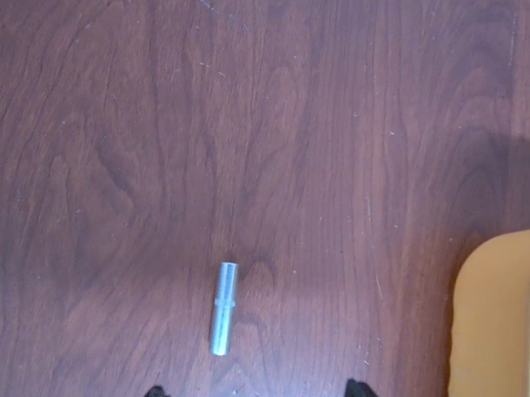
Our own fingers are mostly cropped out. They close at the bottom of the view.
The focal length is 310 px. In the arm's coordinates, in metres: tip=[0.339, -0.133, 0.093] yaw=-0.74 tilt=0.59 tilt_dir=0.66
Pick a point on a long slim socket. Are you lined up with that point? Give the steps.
Long slim socket: at (227, 285)
Where the gripper would land: (247, 325)
Gap right in the picture ≈ -0.012 m
Gap up in the picture ≈ 0.023 m
Picture right, in the arm's axes = (cos(yaw), sin(yaw)) = (cos(-0.74), sin(-0.74)) = (0.738, -0.674)
Picture up, in the arm's axes = (-sin(yaw), cos(yaw)) = (0.674, 0.738)
Move = gap right · picture right + gap up · picture up = -0.012 · (0.738, -0.674) + 0.023 · (0.674, 0.738) = (0.007, 0.025) m
Goal = tip + move = (0.339, -0.133) + (0.007, 0.025) = (0.346, -0.108) m
Distance to move = √(0.007² + 0.025²) = 0.026 m
Lined up (within 0.02 m)? 0.026 ≥ 0.02, so no
